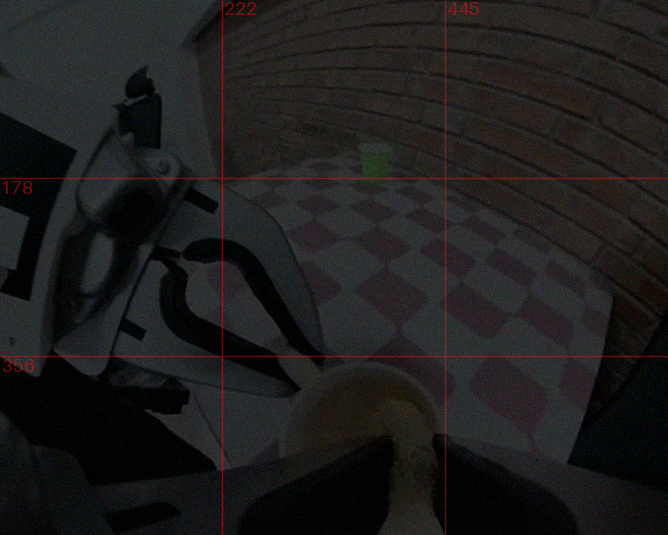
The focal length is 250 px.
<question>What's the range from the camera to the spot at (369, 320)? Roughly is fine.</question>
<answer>0.28 m</answer>
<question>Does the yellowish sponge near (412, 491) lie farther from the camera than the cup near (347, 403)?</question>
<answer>no</answer>
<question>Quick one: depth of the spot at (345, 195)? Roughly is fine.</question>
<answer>0.55 m</answer>
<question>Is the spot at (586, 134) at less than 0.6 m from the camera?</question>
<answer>yes</answer>
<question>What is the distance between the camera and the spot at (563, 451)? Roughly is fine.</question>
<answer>0.13 m</answer>
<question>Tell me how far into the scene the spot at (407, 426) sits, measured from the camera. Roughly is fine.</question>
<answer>0.09 m</answer>
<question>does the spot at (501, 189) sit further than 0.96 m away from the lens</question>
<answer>no</answer>
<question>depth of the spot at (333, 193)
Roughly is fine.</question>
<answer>0.56 m</answer>
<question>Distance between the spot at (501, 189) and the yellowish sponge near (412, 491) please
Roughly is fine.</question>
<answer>0.57 m</answer>
